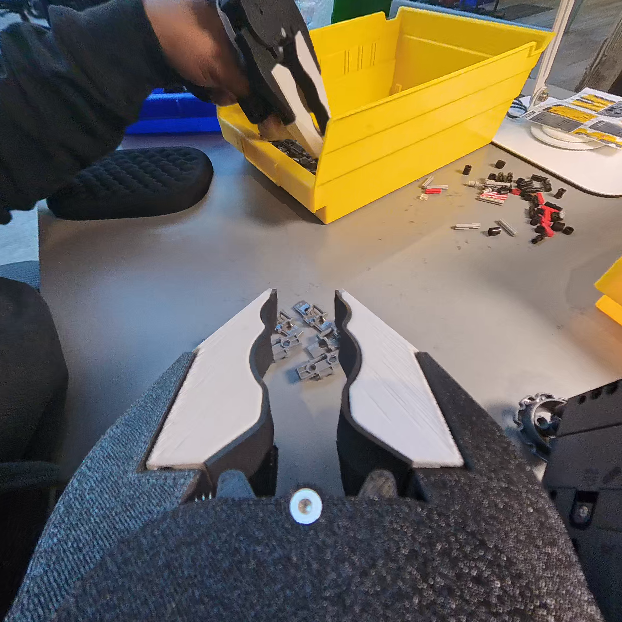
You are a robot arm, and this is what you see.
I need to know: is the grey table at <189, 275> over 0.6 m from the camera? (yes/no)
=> No
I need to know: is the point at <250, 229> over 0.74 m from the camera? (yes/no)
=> No
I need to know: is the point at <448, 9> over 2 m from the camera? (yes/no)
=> Yes
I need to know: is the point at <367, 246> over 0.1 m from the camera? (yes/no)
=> Yes
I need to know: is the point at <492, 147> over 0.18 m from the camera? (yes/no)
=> Yes
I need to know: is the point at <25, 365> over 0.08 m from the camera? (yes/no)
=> Yes
